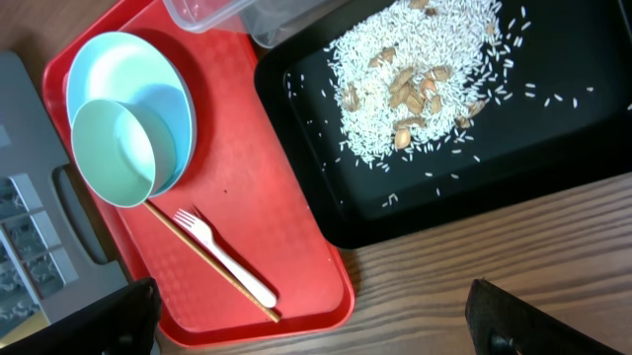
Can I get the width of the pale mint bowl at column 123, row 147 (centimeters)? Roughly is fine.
A gripper closing on the pale mint bowl at column 123, row 147 needs an opening of about 12 cm.
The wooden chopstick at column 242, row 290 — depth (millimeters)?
From the lens, the wooden chopstick at column 242, row 290 is about 381 mm away.
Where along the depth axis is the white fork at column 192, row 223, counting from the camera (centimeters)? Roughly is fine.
Along the camera's viewing axis, the white fork at column 192, row 223 is 38 cm out.
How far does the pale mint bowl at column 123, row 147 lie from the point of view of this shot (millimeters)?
Relative to the camera, the pale mint bowl at column 123, row 147 sits at a depth of 390 mm.
